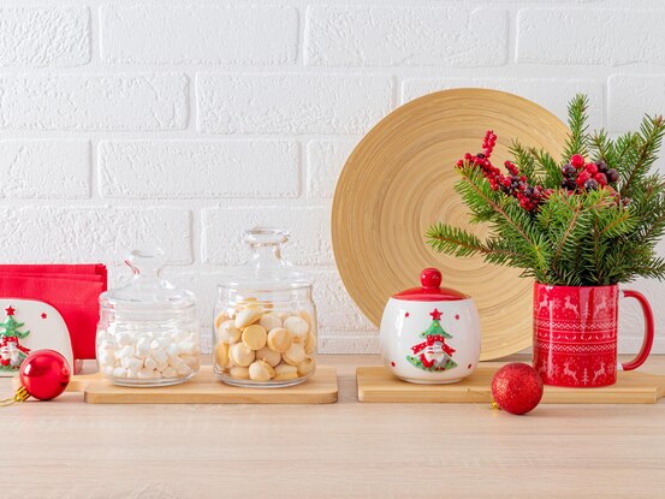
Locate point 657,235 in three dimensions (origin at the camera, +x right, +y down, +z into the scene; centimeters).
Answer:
(41, -2, 109)

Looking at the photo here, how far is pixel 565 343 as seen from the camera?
3.50ft

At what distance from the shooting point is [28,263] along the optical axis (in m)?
1.33

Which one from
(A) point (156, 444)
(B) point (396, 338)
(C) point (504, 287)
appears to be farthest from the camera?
(C) point (504, 287)

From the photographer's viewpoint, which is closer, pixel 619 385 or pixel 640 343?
pixel 619 385

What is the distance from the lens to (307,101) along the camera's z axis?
4.38ft

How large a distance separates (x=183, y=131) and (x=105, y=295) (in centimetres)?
33

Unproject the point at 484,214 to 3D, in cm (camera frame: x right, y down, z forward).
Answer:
(19, -4, 108)

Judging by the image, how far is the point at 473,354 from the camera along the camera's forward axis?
3.57 feet

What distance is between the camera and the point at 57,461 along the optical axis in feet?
2.72

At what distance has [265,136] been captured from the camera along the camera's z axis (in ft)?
4.39

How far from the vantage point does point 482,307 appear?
1.32m

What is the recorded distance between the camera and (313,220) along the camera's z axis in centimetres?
135

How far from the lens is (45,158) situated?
134 centimetres

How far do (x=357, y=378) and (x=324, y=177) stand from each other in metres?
0.36

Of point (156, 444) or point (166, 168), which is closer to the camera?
point (156, 444)

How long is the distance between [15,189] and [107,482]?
71 centimetres

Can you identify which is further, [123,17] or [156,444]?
[123,17]

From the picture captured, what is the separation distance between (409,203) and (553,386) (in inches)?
14.9

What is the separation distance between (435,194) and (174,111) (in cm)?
42

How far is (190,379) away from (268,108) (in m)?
0.45

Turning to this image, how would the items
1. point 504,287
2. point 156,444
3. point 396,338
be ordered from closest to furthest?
point 156,444
point 396,338
point 504,287

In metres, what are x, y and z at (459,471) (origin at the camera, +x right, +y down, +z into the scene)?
(0.12, 0.21, 0.81)
